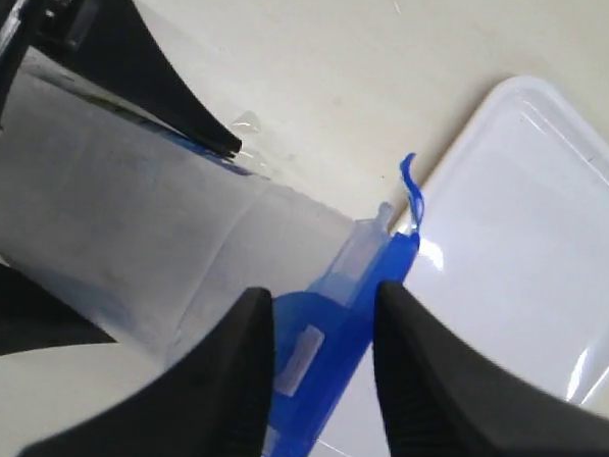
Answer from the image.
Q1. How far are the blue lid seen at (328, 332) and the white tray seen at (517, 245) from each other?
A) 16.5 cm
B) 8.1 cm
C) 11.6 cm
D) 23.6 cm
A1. D

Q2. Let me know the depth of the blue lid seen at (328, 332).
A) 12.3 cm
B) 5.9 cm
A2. A

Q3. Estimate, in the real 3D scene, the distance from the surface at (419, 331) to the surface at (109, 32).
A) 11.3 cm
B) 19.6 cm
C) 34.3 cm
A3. A

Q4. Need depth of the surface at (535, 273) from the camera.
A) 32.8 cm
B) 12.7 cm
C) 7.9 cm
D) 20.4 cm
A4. A

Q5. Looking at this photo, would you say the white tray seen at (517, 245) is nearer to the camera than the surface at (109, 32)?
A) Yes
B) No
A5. B

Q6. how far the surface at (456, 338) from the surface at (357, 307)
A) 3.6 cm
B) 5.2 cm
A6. A

